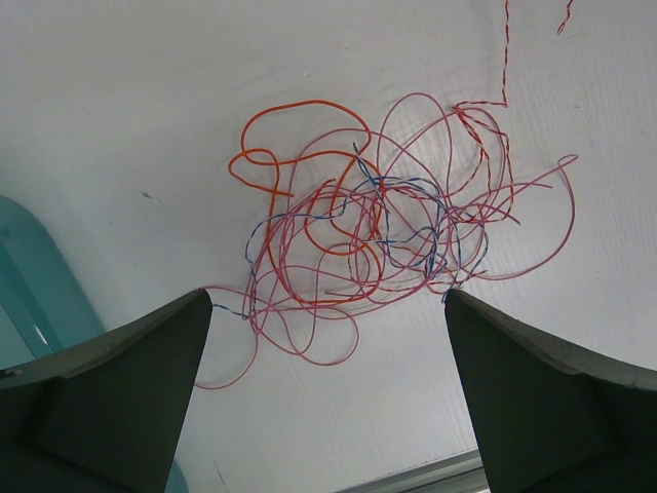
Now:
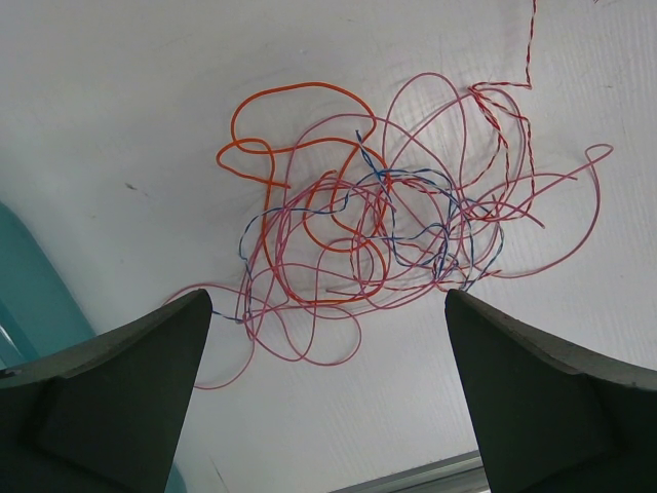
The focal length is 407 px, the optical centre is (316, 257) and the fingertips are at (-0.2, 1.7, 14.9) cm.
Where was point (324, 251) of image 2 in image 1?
[324, 254]
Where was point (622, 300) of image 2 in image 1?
[601, 301]
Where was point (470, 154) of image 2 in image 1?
[456, 165]
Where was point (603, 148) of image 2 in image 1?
[574, 160]
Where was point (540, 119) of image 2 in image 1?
[517, 135]
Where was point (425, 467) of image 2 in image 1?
[423, 469]
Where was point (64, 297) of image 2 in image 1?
[80, 298]
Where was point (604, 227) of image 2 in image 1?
[580, 232]
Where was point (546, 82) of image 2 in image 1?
[521, 102]
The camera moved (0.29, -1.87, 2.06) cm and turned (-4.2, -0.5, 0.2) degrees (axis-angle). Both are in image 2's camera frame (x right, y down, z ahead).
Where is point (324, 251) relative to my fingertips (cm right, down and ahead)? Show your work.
Same point in image 1: (324, 254)
Lens distortion: small
With the camera's turn undone = (324, 254) rotated by (4.2, 0.5, -0.2) degrees = (328, 224)
Shift in y = 224 − 251 = -27 px
Pixels from centre = 224 − 257 = -33 px
Depth = (focal length × move down − pixels from centre × move ahead) / shift = (407 × (-1.87) − (-33) × 2.06) / (-27) = (-761.09 − (-67.98)) / (-27) = -693.11 / (-27) = 25.7 cm
Right of the camera = (x − centre x) × depth / focal length = (324 − 316) × 25.7 / 407 = 0.5 cm
Down from the camera = (y − centre y) × depth / focal length = (251 − 257) × 25.7 / 407 = -0.4 cm
Offset = (right, down, depth) − fingertips = (0.5, -0.4, 25.7) − (-0.2, 1.7, 14.9) = (0.7, -2.1, 10.8) cm
Between the fingers? no
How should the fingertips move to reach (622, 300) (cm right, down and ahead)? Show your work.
Same point in image 1: (601, 301)
Lens distortion: small
With the camera's turn undone = (601, 301) rotated by (4.2, 0.5, -0.2) degrees = (605, 270)
Shift in y = 270 − 300 = -30 px
Pixels from centre = 270 − 257 = 13 px
Depth = (focal length × move down − pixels from centre × move ahead) / shift = (407 × (-1.87) − 13 × 2.06) / (-30) = (-761.09 − 26.78) / (-30) = -787.87 / (-30) = 26.3 cm
Right of the camera ≈ 20.6 cm
Down from the camera ≈ 2.8 cm
Offset = (right, down, depth) − fingertips = (20.6, 2.8, 26.3) − (-0.2, 1.7, 14.9) = (20.8, 1.1, 11.4) cm
Between the fingers? no
